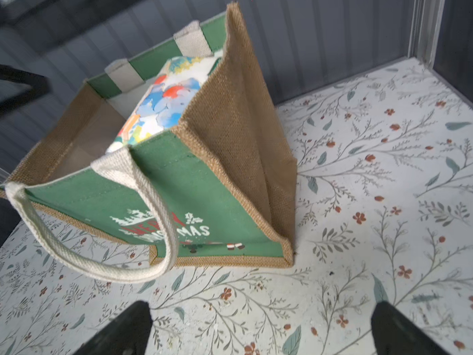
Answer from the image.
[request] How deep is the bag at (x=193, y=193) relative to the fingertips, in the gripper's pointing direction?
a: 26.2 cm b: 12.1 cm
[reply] b
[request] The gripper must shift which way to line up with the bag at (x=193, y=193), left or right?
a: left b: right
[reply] a
